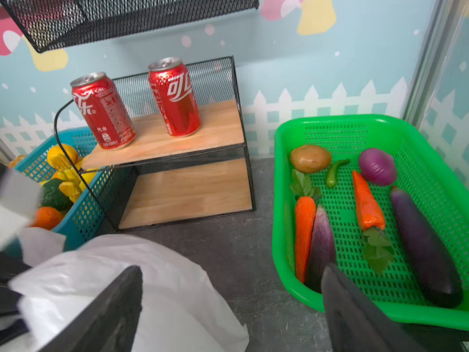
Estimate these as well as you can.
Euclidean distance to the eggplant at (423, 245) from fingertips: 35.3 centimetres.
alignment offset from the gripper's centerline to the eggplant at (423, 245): Right by 27.0 centimetres / down by 16.1 centimetres.
